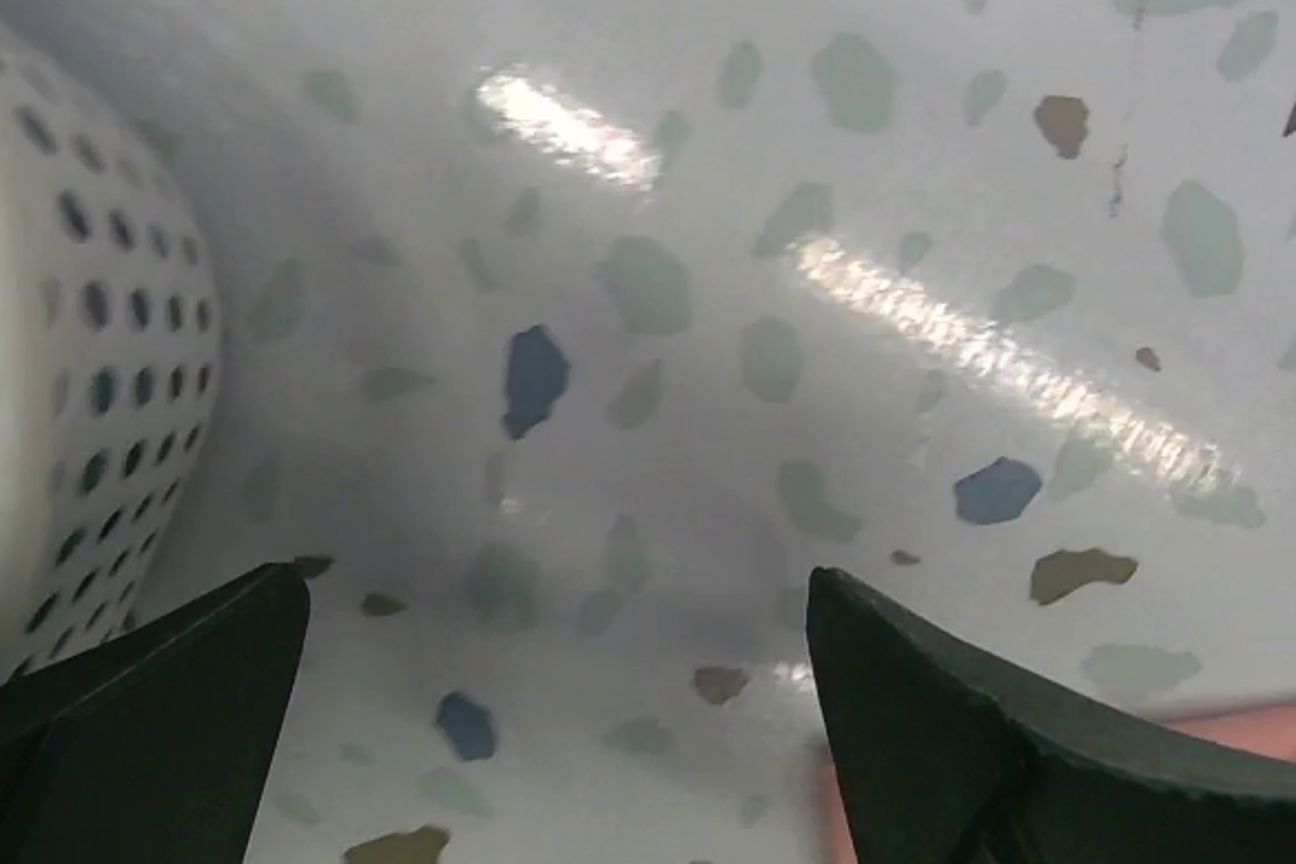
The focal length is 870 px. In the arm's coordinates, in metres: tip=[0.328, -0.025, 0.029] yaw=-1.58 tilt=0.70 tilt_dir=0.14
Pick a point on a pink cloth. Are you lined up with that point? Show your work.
Pink cloth: at (1263, 732)
Going straight down, the gripper lands at: (572, 554)
Error right in the image ~ 0.131 m
Error up in the image ~ -0.031 m
Image right, in the arm's axes = (cos(yaw), sin(yaw)) = (cos(-1.58), sin(-1.58)) = (-0.009, -1.000)
Image up, in the arm's axes = (-sin(yaw), cos(yaw)) = (1.000, -0.009)
Move = error right * image right + error up * image up = 0.131 * (-0.009, -1.000) + (-0.031) * (1.000, -0.009) = (-0.032, -0.131) m
Goal = tip + move = (0.328, -0.025) + (-0.032, -0.131) = (0.296, -0.156) m
Length of the move = sqrt((-0.032)**2 + (-0.131)**2) = 0.135 m
Lined up (within 0.02 m)? 0.135 >= 0.02, so no
